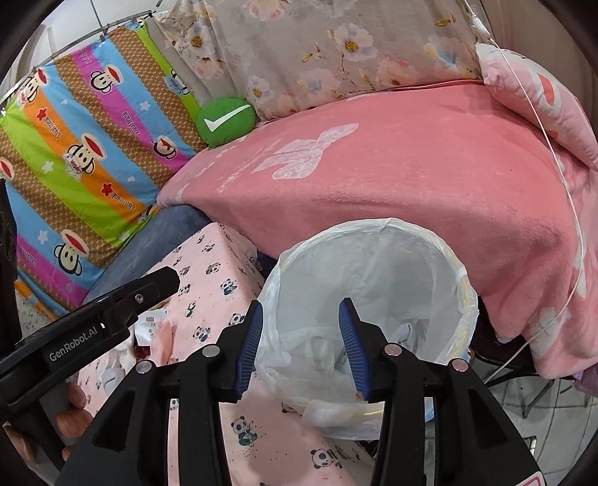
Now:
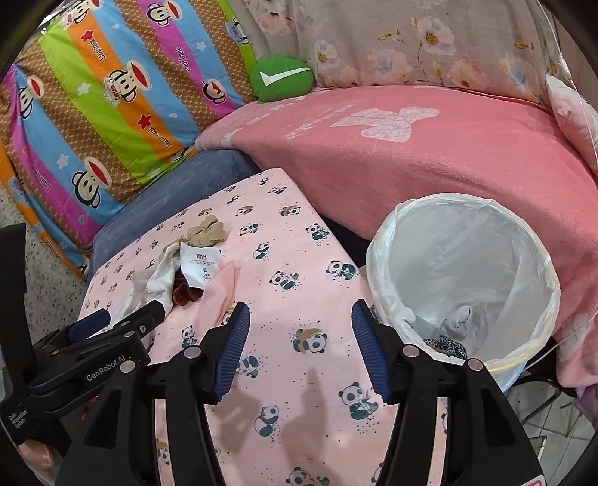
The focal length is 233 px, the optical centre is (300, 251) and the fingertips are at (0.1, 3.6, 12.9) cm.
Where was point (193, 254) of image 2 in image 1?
[143, 318]
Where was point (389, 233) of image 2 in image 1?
[274, 283]
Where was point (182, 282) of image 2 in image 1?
[136, 343]
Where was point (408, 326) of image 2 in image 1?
[274, 374]
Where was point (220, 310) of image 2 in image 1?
[162, 361]
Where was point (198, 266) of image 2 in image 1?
[146, 328]
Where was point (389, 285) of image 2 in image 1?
[271, 333]
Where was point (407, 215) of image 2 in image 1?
[297, 259]
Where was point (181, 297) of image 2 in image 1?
[138, 353]
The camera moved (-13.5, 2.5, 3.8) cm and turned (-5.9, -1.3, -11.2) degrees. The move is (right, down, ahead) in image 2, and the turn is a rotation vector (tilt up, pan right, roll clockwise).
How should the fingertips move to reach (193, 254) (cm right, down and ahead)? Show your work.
In image 1: (143, 318)
Lens distortion: too large to triangulate
Estimated depth ~ 32.0 cm
Right of the camera ~ -16.0 cm
Down from the camera ~ 0.4 cm
From the fingertips = (right, down, depth) - fingertips = (-16.0, 0.4, 32.0) - (0.1, 3.6, 12.9) = (-16.1, -3.2, 19.1) cm
Between the fingers? no
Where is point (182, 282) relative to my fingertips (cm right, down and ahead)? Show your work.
In image 1: (136, 343)
Lens distortion: too large to triangulate
Estimated depth ~ 30.9 cm
Right of the camera ~ -17.4 cm
Down from the camera ~ 4.5 cm
From the fingertips = (right, down, depth) - fingertips = (-17.4, 4.5, 30.9) - (0.1, 3.6, 12.9) = (-17.5, 0.9, 18.0) cm
Between the fingers? no
